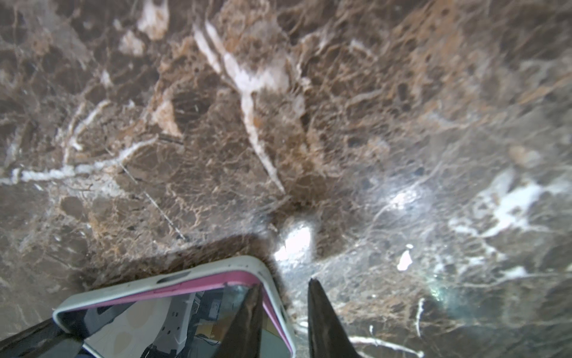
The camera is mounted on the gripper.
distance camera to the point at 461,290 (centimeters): 10.0
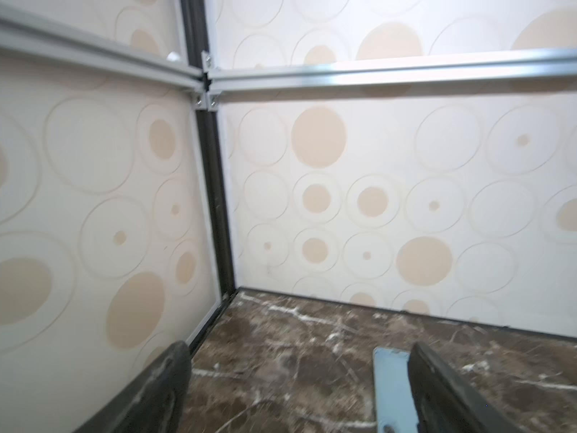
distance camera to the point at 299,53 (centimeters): 42.0
